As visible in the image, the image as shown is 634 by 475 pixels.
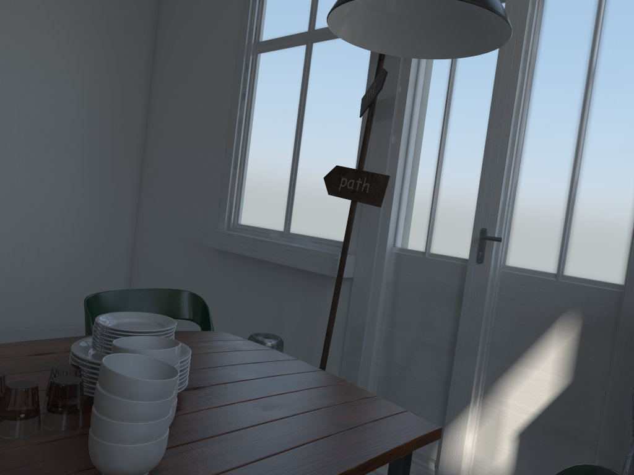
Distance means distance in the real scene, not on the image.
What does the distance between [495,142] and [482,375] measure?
1.14m

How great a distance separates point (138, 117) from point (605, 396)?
14.9ft

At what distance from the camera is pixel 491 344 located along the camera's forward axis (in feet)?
8.83

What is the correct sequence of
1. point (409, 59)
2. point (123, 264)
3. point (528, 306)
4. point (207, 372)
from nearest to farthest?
point (207, 372) → point (528, 306) → point (409, 59) → point (123, 264)

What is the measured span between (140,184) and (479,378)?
384 cm

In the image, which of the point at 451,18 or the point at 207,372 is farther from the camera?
the point at 451,18

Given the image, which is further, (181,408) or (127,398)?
(181,408)

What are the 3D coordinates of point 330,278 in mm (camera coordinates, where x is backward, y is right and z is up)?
(-3439, 83, -192)

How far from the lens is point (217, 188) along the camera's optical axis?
173 inches

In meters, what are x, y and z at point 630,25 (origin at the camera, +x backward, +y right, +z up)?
(-2.33, 1.33, 0.94)

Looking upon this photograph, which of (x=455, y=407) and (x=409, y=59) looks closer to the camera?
(x=455, y=407)

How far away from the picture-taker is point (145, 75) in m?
5.23

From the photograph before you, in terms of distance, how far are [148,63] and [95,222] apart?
1.60 m

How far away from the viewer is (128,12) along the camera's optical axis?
198 inches

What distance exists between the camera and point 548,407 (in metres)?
2.48

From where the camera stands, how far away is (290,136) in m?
3.87

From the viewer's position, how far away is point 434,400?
2910 millimetres

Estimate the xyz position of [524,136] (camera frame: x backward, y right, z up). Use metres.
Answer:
(-2.64, 1.00, 0.53)

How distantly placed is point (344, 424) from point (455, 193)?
5.89ft

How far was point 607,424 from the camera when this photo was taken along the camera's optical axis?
2.25 metres

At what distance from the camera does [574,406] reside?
2.40 metres

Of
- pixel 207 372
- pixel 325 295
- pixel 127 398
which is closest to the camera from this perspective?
pixel 127 398

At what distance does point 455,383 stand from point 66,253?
373 cm
